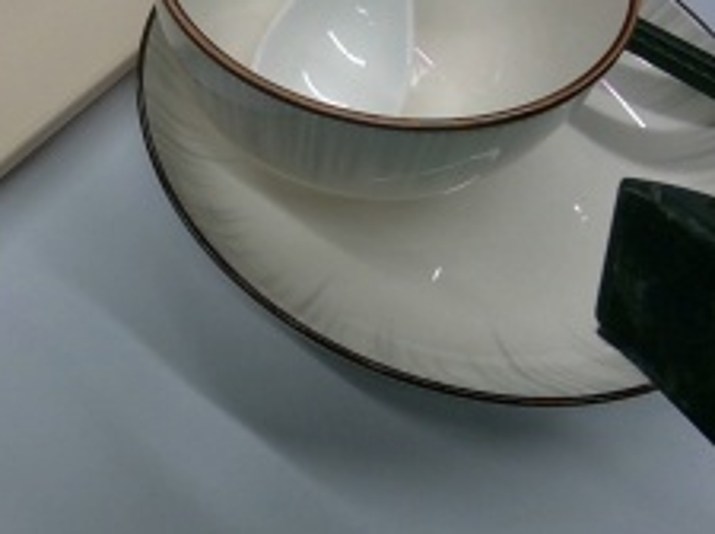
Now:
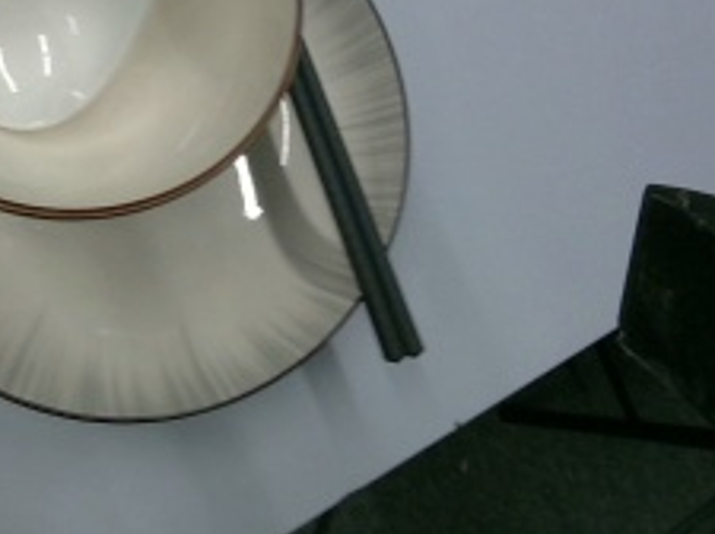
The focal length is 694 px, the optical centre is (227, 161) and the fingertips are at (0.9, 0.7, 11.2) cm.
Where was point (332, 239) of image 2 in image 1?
[682, 126]
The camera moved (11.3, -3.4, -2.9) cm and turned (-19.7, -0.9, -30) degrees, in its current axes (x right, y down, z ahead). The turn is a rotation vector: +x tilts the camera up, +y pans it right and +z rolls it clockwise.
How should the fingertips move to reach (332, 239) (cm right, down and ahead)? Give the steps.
Same point in image 1: (682, 126)
Lens distortion: small
With the camera's turn undone = (682, 126) rotated by (19.7, 0.9, 30) degrees = (722, 136)
Parallax in x = 722 - 332 = 390 px
Pixels from centre = 722 - 227 = 495 px
Depth = (focal length * move right - pixels from centre * move ahead) / parallax = (694 * 11.3 - 495 * (-2.9)) / 390 = (7842.2 - (-1435.5)) / 390 = 9277.7 / 390 = 23.8 cm
Right of the camera = (x - centre x) * depth / focal length = (332 - 227) * 23.8 / 694 = 3.6 cm
Down from the camera = (y - centre y) * depth / focal length = (239 - 161) * 23.8 / 694 = 2.7 cm
Offset = (right, down, depth) - fingertips = (3.6, 2.7, 23.8) - (0.9, 0.7, 11.2) = (2.7, 2.0, 12.6) cm
If I closed now, would that point be between the fingertips? no
